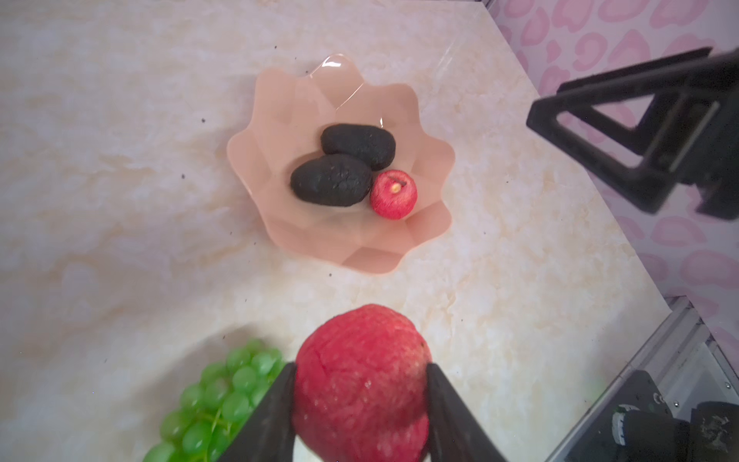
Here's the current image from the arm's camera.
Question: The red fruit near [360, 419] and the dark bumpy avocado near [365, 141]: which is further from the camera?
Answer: The dark bumpy avocado

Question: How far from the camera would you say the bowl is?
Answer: 298 mm

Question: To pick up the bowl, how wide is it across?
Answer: 236 mm

